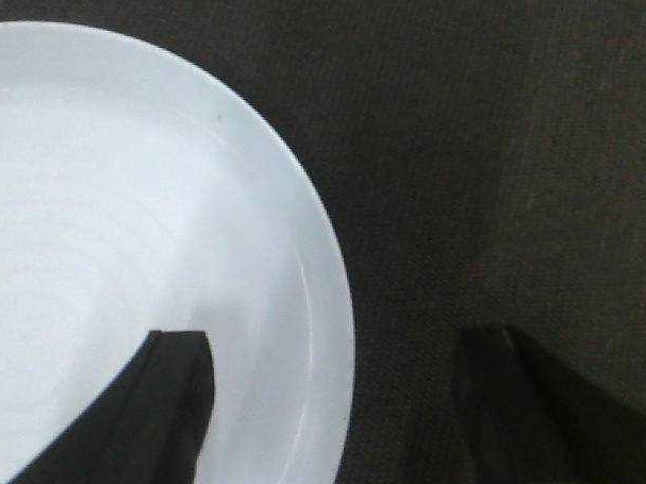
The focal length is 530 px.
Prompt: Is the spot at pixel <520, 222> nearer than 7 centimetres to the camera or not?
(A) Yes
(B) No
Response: B

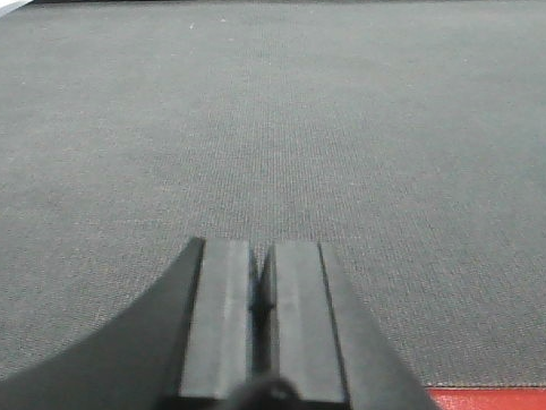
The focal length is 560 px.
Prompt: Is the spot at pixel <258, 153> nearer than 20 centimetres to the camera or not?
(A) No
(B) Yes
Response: A

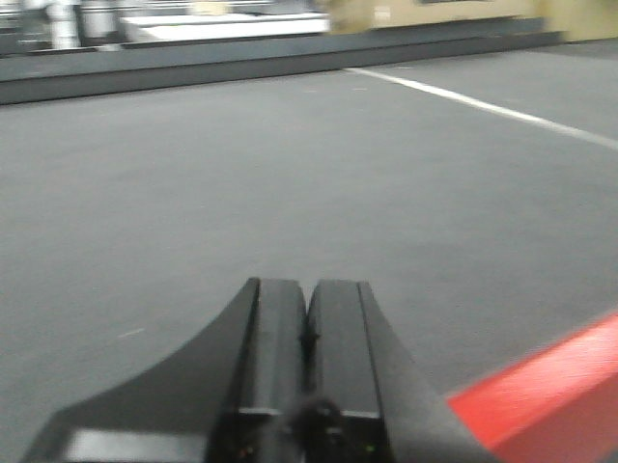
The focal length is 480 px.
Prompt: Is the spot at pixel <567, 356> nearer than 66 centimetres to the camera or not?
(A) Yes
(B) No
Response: A

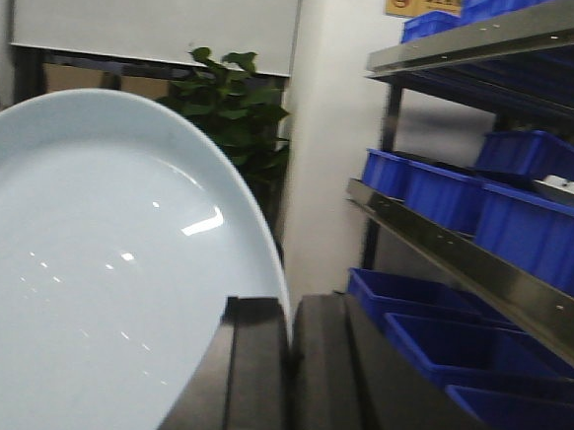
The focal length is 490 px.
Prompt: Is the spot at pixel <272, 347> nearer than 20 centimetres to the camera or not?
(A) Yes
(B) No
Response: A

